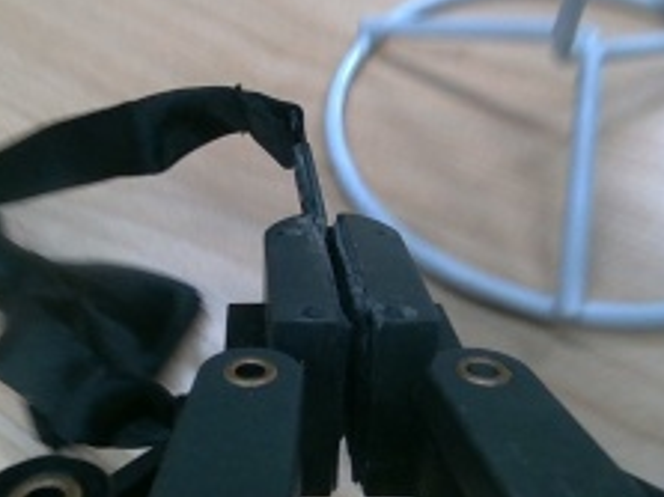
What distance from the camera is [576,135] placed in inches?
6.76

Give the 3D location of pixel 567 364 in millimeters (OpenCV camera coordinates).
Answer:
(52, 26, 149)

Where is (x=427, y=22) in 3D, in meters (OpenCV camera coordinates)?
(0.030, -0.073, 0.210)

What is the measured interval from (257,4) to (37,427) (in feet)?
0.535

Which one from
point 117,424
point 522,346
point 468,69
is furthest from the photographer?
point 468,69

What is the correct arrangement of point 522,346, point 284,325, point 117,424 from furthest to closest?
point 522,346 > point 117,424 > point 284,325

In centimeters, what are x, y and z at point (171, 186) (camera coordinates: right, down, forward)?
(-4.6, -1.8, 18.1)

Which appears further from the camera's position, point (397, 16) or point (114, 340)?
point (397, 16)

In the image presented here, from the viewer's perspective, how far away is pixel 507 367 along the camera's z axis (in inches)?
2.93

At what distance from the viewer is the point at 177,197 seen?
0.585ft

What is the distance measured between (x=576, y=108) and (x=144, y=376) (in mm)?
129

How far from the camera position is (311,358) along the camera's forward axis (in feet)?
0.263

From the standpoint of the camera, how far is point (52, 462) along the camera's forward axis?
59mm

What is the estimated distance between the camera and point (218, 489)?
5.4 centimetres

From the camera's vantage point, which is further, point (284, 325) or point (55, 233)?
point (55, 233)

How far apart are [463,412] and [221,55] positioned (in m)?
0.176

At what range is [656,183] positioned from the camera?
17.9cm

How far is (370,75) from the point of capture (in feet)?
0.676

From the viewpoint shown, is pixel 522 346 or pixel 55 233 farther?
pixel 55 233

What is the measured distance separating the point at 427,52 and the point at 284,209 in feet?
0.253

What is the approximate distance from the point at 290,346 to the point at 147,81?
0.506ft

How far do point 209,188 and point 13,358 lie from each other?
6.8cm

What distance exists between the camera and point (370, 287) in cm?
8.6
